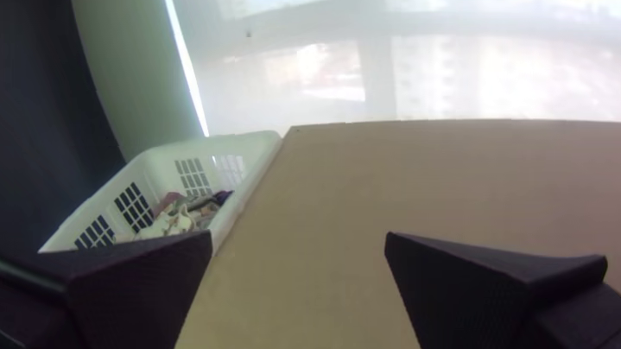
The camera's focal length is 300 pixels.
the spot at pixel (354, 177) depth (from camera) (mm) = 416
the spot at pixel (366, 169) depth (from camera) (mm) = 430
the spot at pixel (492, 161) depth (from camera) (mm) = 380
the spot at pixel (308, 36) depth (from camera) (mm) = 697
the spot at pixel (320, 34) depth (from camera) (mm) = 688
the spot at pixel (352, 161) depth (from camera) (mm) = 455
